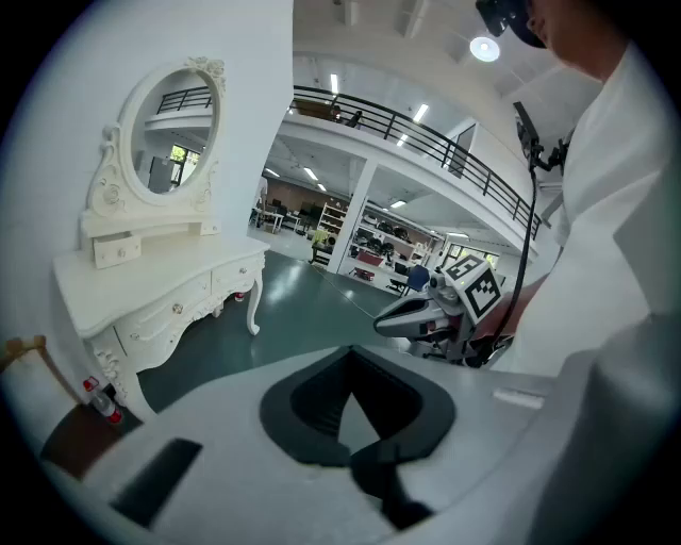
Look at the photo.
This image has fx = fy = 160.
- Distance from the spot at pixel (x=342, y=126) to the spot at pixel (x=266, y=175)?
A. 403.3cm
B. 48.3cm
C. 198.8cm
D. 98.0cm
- A.
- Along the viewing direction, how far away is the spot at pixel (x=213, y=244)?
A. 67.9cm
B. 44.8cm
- A.
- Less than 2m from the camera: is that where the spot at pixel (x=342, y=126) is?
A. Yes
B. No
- B.
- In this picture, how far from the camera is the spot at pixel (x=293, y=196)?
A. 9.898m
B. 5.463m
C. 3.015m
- B.
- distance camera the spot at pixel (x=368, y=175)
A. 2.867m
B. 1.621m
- A.
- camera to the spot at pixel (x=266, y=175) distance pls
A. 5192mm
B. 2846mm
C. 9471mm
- A.
